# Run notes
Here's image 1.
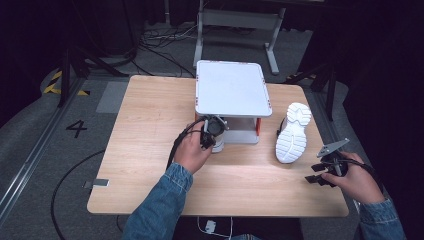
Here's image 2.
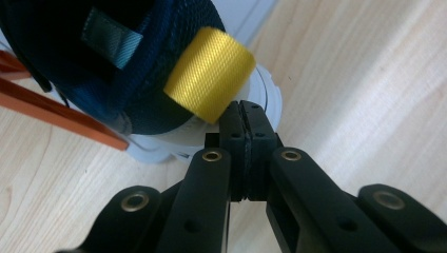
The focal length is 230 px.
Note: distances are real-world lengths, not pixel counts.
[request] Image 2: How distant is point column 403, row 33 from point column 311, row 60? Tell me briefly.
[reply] 6.5 centimeters
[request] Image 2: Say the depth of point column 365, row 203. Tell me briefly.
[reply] 6.0 centimeters or so.
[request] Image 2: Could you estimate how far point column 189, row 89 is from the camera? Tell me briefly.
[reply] 10.1 centimeters from the camera.
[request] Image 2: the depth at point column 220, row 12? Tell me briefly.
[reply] The camera is 17.4 centimeters from point column 220, row 12.
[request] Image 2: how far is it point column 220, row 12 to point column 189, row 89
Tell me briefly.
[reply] My estimate is 10.2 centimeters.
